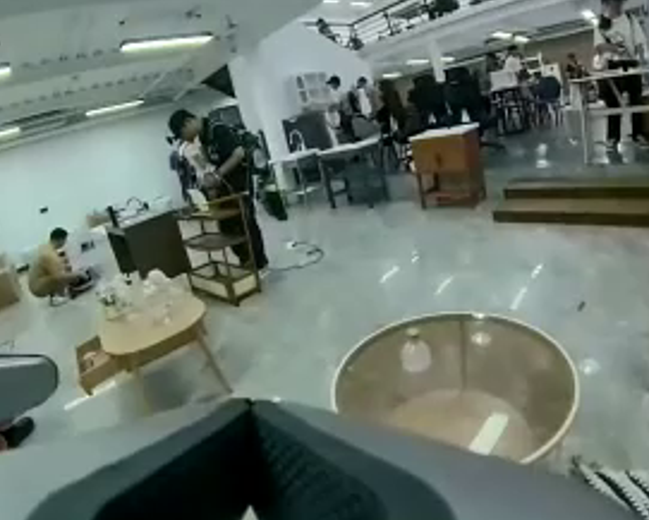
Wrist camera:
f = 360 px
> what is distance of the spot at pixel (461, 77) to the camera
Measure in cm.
375.9 cm
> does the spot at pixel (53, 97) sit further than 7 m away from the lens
Nope
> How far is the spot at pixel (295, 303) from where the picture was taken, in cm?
245.3 cm
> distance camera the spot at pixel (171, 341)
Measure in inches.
57.5 in
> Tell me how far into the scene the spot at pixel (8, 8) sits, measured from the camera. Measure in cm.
170.8 cm
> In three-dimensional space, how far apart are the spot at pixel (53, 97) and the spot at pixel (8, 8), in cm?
262.0 cm
